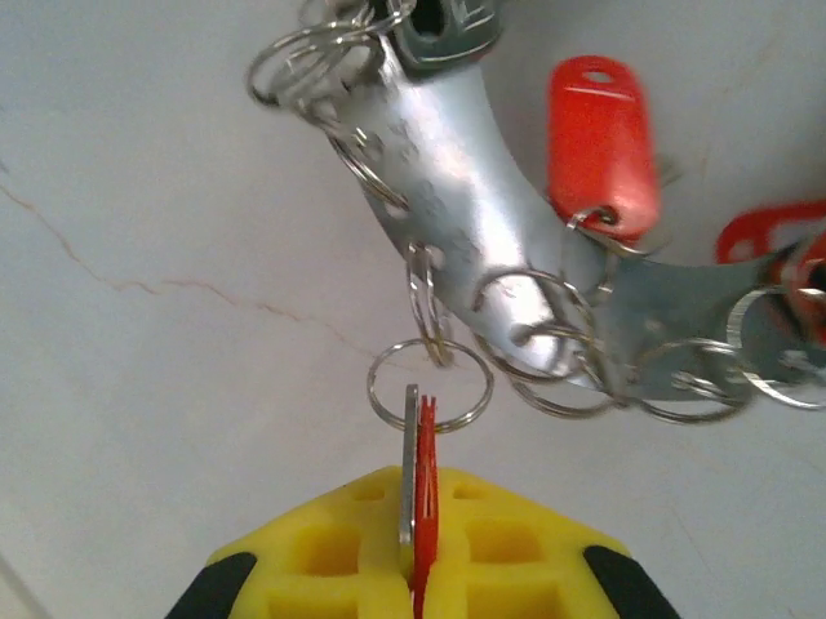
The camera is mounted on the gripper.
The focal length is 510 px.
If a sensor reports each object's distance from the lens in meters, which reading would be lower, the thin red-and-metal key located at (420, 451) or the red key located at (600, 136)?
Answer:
the thin red-and-metal key
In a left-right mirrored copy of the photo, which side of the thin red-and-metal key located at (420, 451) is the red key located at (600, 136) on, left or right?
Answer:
left
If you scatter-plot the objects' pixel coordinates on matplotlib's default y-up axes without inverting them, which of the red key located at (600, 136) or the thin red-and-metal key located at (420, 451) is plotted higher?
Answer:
the thin red-and-metal key
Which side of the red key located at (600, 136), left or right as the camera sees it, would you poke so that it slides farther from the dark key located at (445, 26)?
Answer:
left
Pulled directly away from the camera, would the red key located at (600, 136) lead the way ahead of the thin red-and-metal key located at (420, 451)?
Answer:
yes
